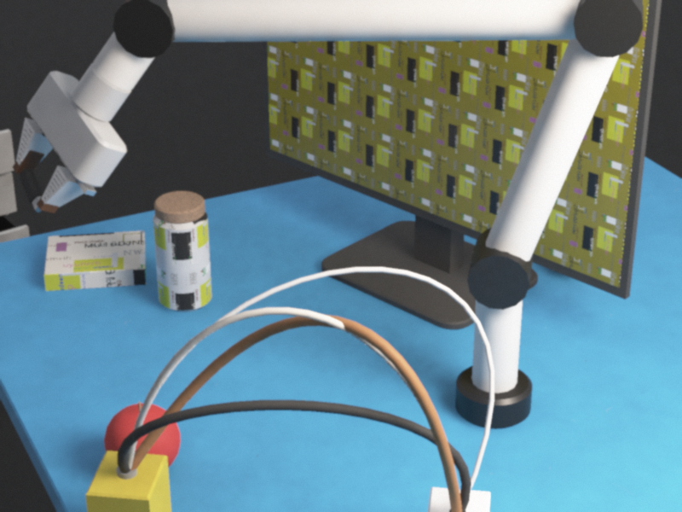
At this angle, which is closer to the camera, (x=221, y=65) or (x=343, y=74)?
(x=343, y=74)

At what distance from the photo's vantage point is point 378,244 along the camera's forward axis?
1.744 metres

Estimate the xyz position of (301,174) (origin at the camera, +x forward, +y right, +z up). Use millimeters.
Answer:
(4088, -114, 233)

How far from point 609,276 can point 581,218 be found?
0.221ft

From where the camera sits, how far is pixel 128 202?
393.0cm

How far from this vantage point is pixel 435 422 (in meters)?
1.126

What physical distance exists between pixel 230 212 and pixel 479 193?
1.294 feet

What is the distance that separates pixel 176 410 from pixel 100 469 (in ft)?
0.298

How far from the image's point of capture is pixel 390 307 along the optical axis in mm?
1630

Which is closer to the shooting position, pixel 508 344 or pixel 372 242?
pixel 508 344

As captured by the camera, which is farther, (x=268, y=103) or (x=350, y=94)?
(x=268, y=103)

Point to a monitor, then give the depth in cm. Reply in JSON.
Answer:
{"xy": [459, 154], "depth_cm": 158.6}

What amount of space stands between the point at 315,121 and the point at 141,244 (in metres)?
0.258

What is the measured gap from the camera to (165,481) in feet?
4.132

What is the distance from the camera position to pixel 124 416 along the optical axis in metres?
1.328

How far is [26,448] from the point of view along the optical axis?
4.697ft

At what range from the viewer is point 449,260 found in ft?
5.479

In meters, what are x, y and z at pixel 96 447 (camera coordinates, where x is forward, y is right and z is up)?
(1.394, -0.239, -0.187)
